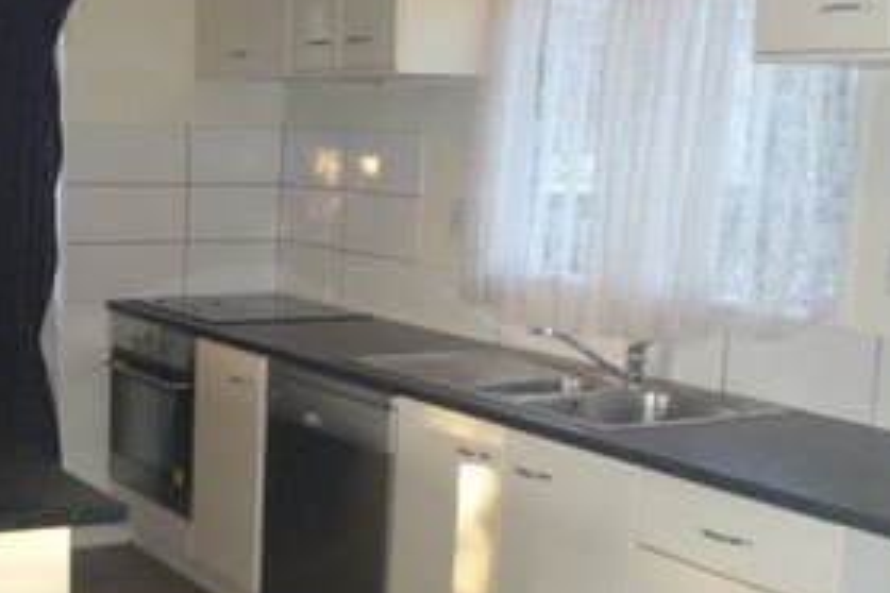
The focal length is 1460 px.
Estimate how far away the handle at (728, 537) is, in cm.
256.2
